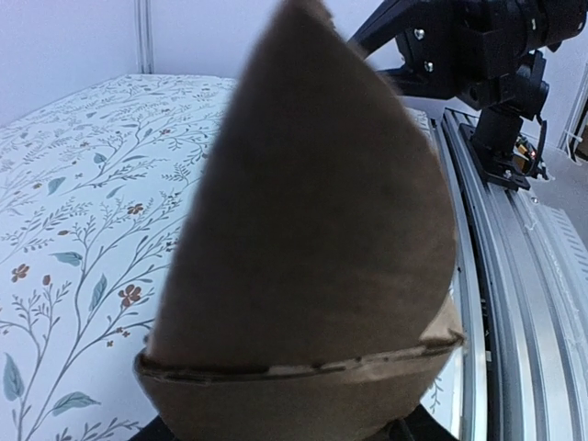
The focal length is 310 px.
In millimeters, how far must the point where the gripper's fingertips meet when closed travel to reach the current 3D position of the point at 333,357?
54

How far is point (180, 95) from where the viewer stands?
488mm

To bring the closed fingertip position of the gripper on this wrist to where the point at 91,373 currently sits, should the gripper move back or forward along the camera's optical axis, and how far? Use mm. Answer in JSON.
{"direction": "forward", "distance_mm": 27}

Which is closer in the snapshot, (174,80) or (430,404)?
(430,404)

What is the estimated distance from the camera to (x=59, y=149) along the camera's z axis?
0.312 meters

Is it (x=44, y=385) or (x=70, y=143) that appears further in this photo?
(x=70, y=143)

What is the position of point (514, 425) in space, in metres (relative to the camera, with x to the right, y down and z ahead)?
(0.115, 0.108, 0.107)

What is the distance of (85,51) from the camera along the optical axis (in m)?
0.527

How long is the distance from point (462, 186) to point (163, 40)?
750mm

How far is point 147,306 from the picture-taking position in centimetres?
15.8

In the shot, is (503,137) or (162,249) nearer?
(162,249)

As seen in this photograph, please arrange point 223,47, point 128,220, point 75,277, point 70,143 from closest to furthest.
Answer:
point 75,277
point 128,220
point 70,143
point 223,47

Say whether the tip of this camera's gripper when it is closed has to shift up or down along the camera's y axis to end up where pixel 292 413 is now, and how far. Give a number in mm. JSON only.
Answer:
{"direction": "up", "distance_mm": 17}

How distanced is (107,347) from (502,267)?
0.867ft

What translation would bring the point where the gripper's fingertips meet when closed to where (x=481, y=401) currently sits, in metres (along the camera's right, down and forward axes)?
(0.097, 0.043, 0.028)

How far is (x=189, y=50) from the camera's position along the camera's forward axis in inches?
26.00

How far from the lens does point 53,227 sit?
201mm

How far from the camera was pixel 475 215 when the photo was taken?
26.7cm

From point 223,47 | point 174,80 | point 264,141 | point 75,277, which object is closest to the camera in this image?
point 264,141

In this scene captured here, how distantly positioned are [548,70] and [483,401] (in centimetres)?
63.4

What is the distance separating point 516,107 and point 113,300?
44.5 cm

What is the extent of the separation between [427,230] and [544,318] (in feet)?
0.662

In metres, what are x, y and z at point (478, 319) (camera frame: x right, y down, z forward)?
(0.115, 0.063, 0.162)

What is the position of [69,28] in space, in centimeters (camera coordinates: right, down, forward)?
(-46.7, -39.3, 46.1)

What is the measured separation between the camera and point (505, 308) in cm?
16.9

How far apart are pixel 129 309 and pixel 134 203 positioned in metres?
0.108

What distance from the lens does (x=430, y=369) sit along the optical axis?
0.049 meters
